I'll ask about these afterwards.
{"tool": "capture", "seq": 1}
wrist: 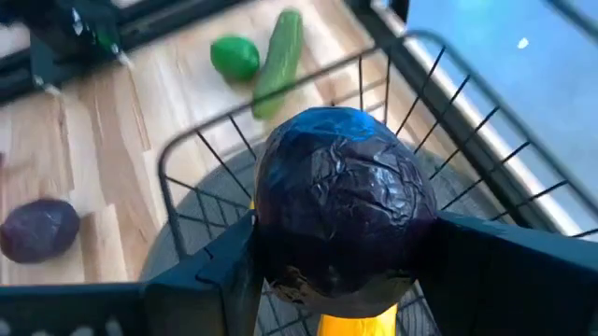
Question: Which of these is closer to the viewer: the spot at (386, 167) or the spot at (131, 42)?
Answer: Of the spot at (131, 42) and the spot at (386, 167), the one nearer the lens is the spot at (386, 167).

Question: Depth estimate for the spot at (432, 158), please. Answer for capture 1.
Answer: The distance between the lens and the spot at (432, 158) is 32.1cm.

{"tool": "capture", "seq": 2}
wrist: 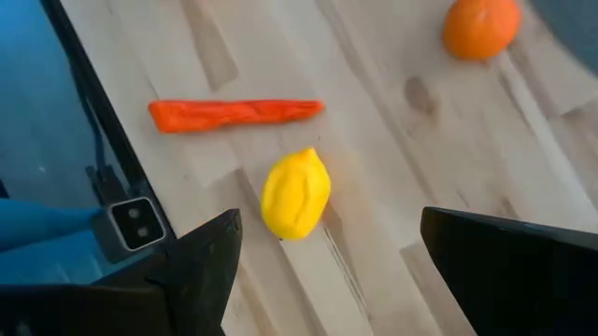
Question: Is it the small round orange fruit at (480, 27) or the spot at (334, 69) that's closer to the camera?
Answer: Between the small round orange fruit at (480, 27) and the spot at (334, 69), the one more in the foreground is the small round orange fruit at (480, 27).

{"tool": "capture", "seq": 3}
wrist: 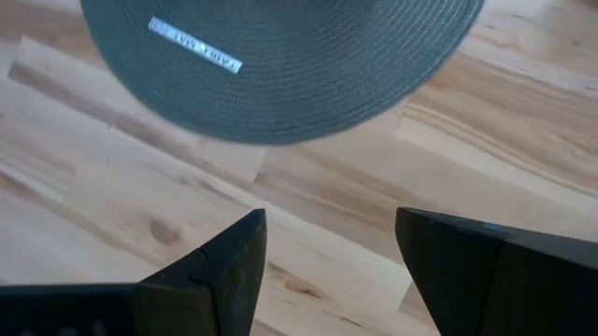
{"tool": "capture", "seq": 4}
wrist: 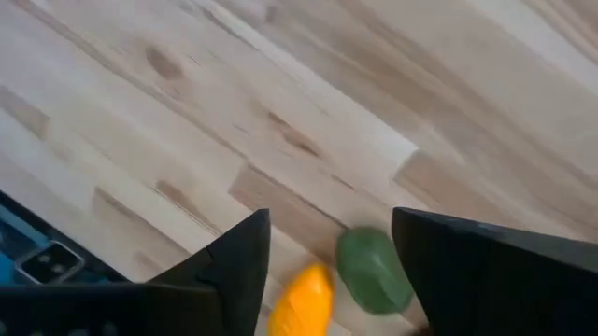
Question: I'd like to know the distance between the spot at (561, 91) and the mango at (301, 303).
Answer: The real-world distance between the spot at (561, 91) and the mango at (301, 303) is approximately 23.0cm.

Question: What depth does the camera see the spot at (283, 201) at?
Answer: The spot at (283, 201) lies at roughly 26.3cm from the camera.

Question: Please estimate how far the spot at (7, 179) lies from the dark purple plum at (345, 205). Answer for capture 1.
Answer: Straight-line distance, the spot at (7, 179) to the dark purple plum at (345, 205): 49.0cm.

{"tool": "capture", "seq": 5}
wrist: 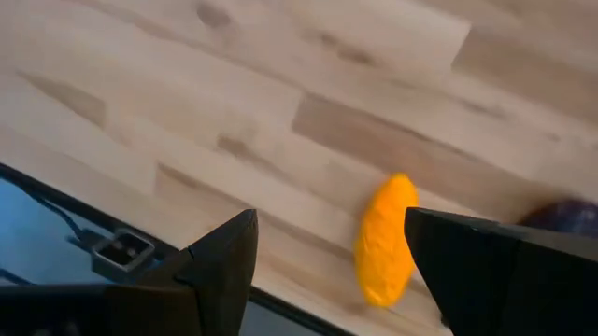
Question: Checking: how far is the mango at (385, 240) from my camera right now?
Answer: Measured from the camera, the mango at (385, 240) is 23.4cm away.

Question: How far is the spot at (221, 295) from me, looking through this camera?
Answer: In camera coordinates, the spot at (221, 295) has a depth of 7.1cm.

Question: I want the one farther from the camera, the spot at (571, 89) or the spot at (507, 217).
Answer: Of the spot at (571, 89) and the spot at (507, 217), the more distant from the viewpoint is the spot at (507, 217).

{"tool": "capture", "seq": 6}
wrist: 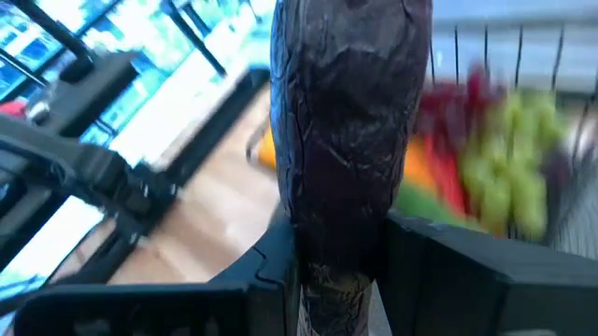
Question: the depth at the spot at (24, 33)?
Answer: From the look of it, the spot at (24, 33) is 265.7cm from the camera.

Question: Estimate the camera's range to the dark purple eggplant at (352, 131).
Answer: From where the picture was taken, the dark purple eggplant at (352, 131) is about 6.7cm away.

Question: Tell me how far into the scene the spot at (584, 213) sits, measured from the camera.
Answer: The range from the camera to the spot at (584, 213) is 26.9cm.

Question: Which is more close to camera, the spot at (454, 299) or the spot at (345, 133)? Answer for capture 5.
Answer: Of the spot at (454, 299) and the spot at (345, 133), nearest the camera position is the spot at (454, 299).

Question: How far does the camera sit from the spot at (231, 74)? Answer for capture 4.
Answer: The spot at (231, 74) appears at a camera distance of 23.4cm.

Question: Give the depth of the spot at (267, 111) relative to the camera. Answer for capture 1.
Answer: The camera is separated from the spot at (267, 111) by 34.4cm.

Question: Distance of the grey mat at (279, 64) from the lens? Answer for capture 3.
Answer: Seen from the camera, the grey mat at (279, 64) lies at a depth of 25.1cm.

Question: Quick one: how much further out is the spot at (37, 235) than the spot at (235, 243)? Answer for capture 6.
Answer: Along the viewing axis, the spot at (37, 235) lies beyond the spot at (235, 243) by 34.1cm.

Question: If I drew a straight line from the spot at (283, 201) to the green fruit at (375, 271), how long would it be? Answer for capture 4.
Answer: Measured point to point, the spot at (283, 201) and the green fruit at (375, 271) are 9.4cm apart.

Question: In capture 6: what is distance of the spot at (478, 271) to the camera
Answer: The distance from the camera to the spot at (478, 271) is 4.8cm.

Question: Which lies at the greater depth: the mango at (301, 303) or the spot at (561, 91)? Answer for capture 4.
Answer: Comparing the mango at (301, 303) with the spot at (561, 91), the object at greater depth is the mango at (301, 303).

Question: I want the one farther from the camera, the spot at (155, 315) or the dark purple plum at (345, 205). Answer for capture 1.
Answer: Checking the spot at (155, 315) against the dark purple plum at (345, 205), the farther from the camera turns out to be the dark purple plum at (345, 205).

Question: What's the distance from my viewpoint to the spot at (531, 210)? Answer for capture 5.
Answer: Along the camera's viewing axis, the spot at (531, 210) is 25.3cm out.

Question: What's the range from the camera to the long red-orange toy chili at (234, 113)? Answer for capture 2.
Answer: The long red-orange toy chili at (234, 113) is at a depth of 24.7cm.

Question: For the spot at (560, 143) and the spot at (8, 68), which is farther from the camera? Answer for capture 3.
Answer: Of the spot at (560, 143) and the spot at (8, 68), the one sitting further away is the spot at (8, 68).

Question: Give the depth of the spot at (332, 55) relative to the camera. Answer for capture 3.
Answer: The depth of the spot at (332, 55) is 24.3cm.

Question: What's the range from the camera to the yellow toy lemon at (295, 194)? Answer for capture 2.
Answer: Along the camera's viewing axis, the yellow toy lemon at (295, 194) is 21.5cm out.

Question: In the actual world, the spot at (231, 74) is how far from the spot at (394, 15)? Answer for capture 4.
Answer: From the spot at (231, 74) to the spot at (394, 15) it is 12.4cm.

